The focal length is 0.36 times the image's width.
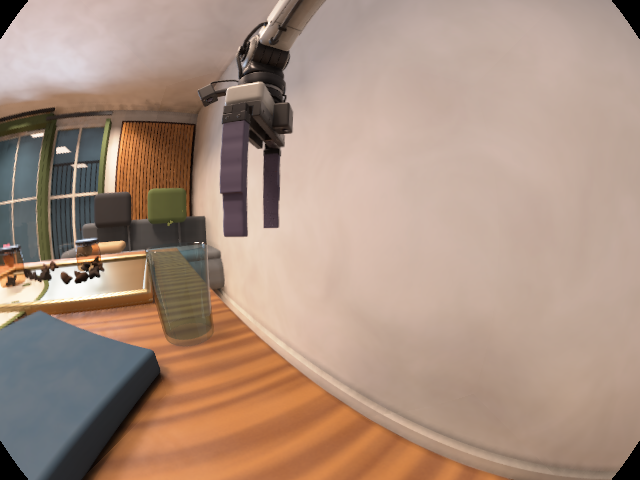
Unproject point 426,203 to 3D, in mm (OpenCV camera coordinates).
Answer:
(320, -110, 626)

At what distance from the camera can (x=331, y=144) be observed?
35.37 inches

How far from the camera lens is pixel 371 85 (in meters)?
0.710

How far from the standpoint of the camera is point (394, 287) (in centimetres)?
73.4

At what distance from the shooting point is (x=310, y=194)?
102.5cm

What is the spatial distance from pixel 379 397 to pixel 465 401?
38.7 centimetres

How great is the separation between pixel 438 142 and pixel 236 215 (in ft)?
2.034

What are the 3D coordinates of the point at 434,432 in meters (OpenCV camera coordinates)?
(0.446, 0.751, 0.580)

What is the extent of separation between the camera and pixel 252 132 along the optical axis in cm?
28.9

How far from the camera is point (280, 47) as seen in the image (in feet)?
0.770

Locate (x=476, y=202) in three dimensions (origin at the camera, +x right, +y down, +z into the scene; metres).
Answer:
(0.423, -0.101, 0.510)

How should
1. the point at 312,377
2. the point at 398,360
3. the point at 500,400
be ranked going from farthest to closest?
the point at 312,377, the point at 398,360, the point at 500,400

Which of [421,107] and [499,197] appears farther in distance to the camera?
[421,107]

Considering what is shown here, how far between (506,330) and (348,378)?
73.4 cm

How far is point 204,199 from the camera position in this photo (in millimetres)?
2592

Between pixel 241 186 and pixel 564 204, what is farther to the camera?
pixel 564 204

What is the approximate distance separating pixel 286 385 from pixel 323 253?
2.716ft

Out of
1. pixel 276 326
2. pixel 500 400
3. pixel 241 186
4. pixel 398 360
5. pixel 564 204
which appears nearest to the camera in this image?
pixel 241 186

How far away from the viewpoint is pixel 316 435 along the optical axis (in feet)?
0.374

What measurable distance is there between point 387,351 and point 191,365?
29.95 inches

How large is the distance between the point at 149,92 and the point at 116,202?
66.74 inches

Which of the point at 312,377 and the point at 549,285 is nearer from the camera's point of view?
the point at 549,285

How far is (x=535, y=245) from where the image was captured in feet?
1.278
